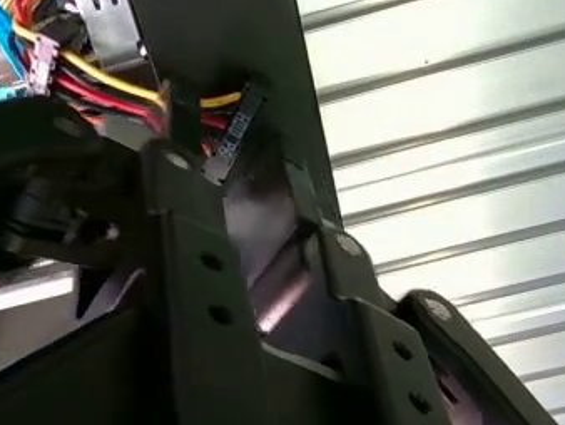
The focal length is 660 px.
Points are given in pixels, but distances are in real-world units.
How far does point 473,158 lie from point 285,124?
9.83 inches

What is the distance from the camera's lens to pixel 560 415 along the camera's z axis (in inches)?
20.21

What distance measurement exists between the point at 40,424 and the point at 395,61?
0.32 metres

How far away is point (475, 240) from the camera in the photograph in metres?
0.42

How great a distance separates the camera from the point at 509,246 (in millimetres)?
429

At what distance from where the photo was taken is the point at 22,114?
9.9cm

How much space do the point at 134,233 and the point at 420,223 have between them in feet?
1.07

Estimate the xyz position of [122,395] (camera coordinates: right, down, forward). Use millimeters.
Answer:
(-18, 20, 73)

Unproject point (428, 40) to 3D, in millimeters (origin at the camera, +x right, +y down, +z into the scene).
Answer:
(74, -88, 350)

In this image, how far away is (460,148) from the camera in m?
0.39

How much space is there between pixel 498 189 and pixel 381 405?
1.123 ft

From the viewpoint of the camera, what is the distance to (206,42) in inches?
6.00

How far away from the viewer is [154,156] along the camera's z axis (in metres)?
0.11

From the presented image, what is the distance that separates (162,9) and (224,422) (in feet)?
0.35

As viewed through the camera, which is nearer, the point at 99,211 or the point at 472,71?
the point at 99,211

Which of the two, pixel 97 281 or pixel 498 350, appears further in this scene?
pixel 498 350

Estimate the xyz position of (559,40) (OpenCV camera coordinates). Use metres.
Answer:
(0.141, -0.089, 0.361)

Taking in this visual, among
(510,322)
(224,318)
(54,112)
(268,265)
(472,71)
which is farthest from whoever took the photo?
(510,322)

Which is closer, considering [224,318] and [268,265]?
[224,318]

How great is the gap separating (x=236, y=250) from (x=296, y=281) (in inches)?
0.98

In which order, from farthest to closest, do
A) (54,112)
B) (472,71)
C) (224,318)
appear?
(472,71)
(54,112)
(224,318)

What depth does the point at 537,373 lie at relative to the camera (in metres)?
0.49

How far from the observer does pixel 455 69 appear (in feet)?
1.18
